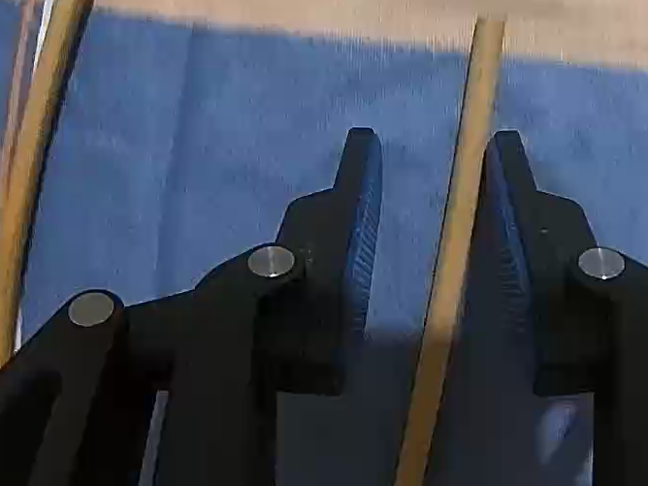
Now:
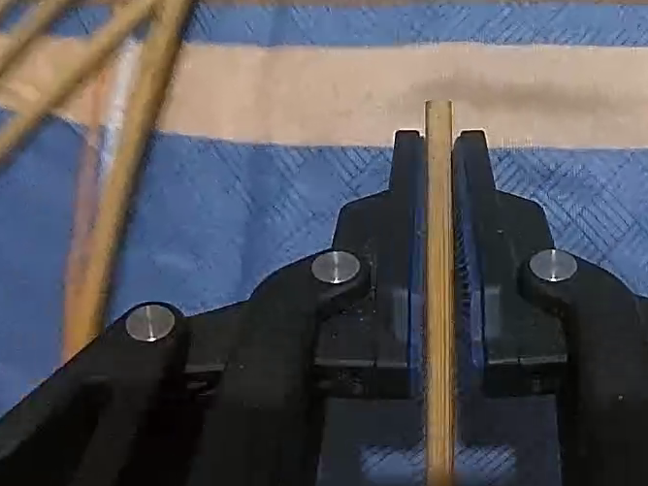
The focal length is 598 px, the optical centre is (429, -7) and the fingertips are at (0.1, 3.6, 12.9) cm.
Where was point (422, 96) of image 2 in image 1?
out of view
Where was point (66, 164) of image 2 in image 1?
[2, 40]
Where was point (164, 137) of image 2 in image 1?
[102, 13]
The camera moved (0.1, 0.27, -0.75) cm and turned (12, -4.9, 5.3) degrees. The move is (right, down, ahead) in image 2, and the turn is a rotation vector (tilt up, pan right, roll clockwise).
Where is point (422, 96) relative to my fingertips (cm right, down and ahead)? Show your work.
Same point in image 1: out of view, so can't triangulate
Depth ≈ 14.6 cm
Right of the camera = (x − centre x) × depth ÷ focal length = (422 − 429) × 14.6 ÷ 598 = -0.2 cm
Down from the camera = (y − centre y) × depth ÷ focal length = (96 − (-7)) × 14.6 ÷ 598 = 2.5 cm
Offset = (right, down, depth) − fingertips = (-0.2, 2.5, 14.6) − (0.1, 3.6, 12.9) = (-0.3, -1.1, 1.7) cm
If I closed now, would that point be between the fingertips? no
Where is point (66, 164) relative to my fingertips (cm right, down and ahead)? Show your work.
Same point in image 1: (2, 40)
Lens distortion: too large to triangulate
Depth ≈ 14.7 cm
Right of the camera ≈ -10.7 cm
Down from the camera ≈ 5.0 cm
Offset = (right, down, depth) − fingertips = (-10.7, 5.0, 14.7) − (0.1, 3.6, 12.9) = (-10.8, 1.4, 1.8) cm
If I closed now, would that point be between the fingertips? no
